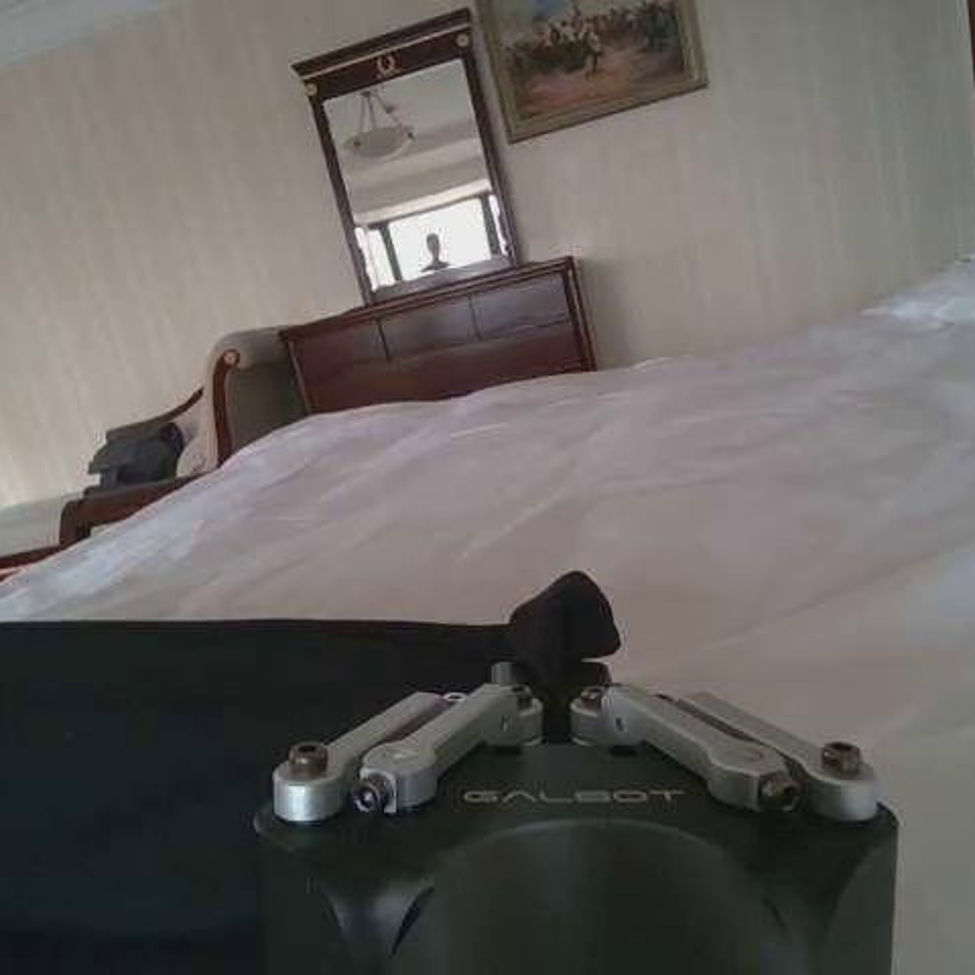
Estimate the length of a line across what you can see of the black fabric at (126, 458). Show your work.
Physical span ≈ 40.4 cm
Edges: (89, 466), (183, 448)
Span in pixels = √((183 - 89)² + (466 - 448)²) = 96 px
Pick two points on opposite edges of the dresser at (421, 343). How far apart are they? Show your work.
Physical span ≈ 112.7 cm
Edges: (296, 368), (583, 313)
Span in pixels = √((583 - 296)² + (368 - 313)²) = 292 px
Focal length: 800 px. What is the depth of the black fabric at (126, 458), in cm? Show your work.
Depth = focal length × physical span / span in pixels = 800 × 40.4 / 96 = 336.7 cm
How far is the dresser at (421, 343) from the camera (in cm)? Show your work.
Depth = focal length × physical span / span in pixels = 800 × 112.7 / 292 = 308.8 cm
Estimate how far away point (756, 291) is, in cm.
323.9
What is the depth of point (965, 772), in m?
0.218
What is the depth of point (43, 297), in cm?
368.4
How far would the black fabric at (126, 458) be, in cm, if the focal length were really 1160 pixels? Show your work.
Depth = focal length × physical span / span in pixels = 1160 × 40.4 / 96 = 488.2 cm
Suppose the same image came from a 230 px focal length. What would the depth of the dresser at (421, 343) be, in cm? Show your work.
Depth = focal length × physical span / span in pixels = 230 × 112.7 / 292 = 88.8 cm
